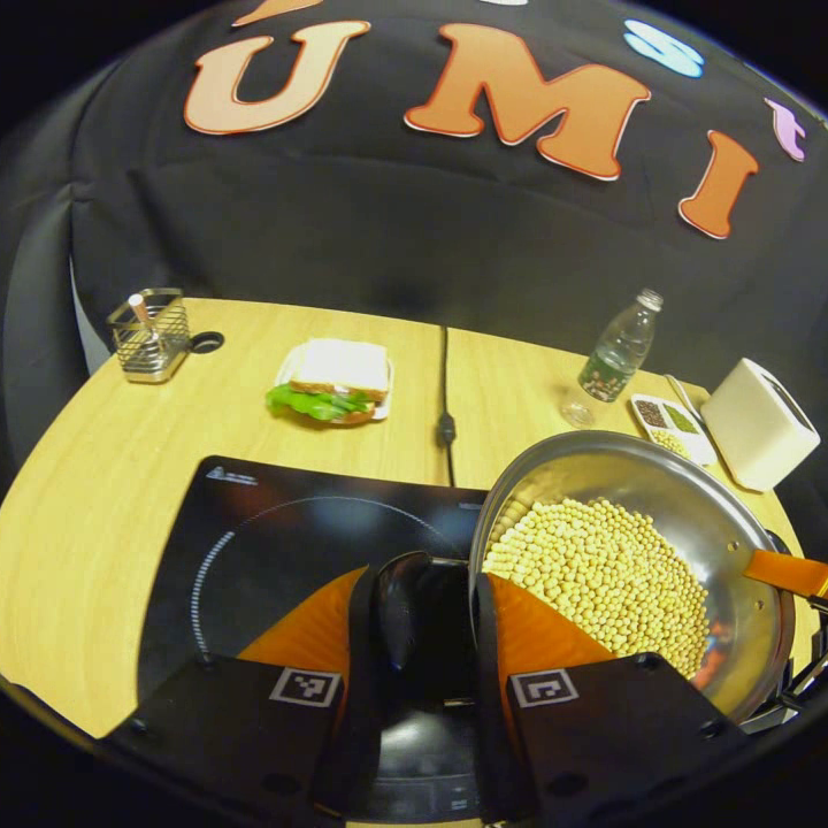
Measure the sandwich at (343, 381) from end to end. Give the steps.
Real size ≈ 10.5 cm
Opposite edges: (290, 375), (387, 387)
Size in the image = √((387 - 290)² + (387 - 375)²) = 98 px
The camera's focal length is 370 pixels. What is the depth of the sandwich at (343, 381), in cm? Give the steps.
Depth = focal length × real size / size in the image = 370 × 10.5 / 98 = 39.6 cm
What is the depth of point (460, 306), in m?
0.586
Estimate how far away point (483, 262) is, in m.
0.516
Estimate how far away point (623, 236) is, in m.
0.448
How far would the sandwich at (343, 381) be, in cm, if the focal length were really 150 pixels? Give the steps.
Depth = focal length × real size / size in the image = 150 × 10.5 / 98 = 16.1 cm
